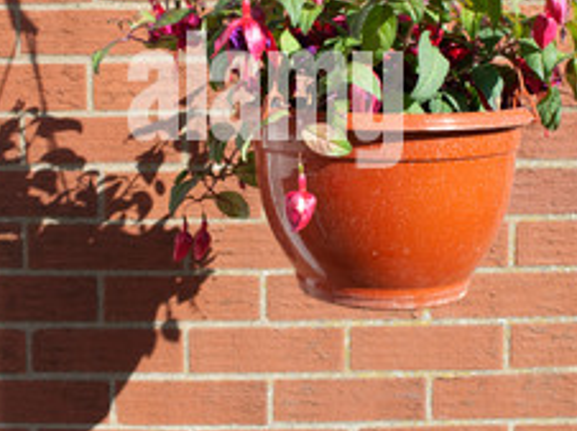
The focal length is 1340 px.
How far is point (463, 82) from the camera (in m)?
1.407
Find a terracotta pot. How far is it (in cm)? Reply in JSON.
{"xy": [397, 207], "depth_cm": 134.3}
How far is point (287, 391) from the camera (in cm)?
181.0
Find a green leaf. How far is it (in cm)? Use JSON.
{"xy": [430, 72], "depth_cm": 129.9}
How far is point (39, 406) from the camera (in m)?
1.830
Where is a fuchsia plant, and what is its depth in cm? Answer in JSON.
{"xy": [386, 11], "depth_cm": 131.5}
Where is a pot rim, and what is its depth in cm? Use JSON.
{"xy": [448, 121], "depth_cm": 132.0}
